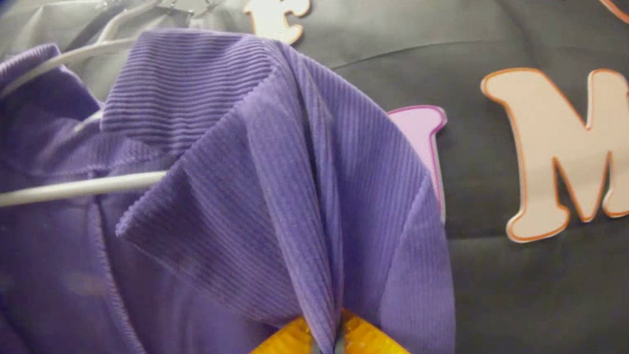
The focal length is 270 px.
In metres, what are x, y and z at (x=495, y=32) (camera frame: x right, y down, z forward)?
(0.322, -0.317, 0.331)

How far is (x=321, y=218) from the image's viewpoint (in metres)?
0.11

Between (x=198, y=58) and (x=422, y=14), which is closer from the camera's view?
(x=198, y=58)

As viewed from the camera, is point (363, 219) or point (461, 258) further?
point (461, 258)

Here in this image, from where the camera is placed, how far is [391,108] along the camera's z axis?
43.1 cm

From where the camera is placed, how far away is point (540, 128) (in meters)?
0.29

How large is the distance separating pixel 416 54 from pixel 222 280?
1.580ft

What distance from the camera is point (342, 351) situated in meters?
0.09

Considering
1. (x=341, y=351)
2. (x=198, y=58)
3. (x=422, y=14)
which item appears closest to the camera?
(x=341, y=351)

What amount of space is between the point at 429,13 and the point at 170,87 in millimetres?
518

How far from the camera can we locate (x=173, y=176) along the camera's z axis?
4.24 inches

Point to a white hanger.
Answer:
(68, 187)

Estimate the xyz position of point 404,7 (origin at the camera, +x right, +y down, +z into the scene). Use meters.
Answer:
(0.178, -0.411, 0.421)

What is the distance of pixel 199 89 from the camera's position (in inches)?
4.86

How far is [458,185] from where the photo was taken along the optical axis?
1.209 ft

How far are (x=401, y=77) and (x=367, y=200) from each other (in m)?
0.38

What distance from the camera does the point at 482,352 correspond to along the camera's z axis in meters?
0.30

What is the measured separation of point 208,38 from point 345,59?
410 mm
